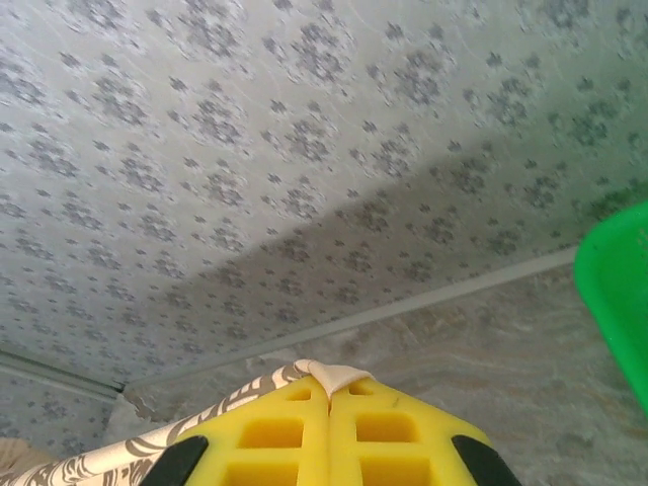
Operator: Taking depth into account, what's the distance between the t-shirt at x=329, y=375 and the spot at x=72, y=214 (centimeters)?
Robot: about 49.0 cm
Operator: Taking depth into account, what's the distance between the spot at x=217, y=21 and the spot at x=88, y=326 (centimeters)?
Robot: about 60.6 cm
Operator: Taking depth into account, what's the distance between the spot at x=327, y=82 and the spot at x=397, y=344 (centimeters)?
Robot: about 35.8 cm
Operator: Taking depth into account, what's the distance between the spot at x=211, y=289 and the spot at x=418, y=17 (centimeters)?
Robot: about 44.8 cm
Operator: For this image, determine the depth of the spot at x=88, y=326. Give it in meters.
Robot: about 0.692 m
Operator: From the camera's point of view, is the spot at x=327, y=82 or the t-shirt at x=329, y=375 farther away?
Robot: the spot at x=327, y=82
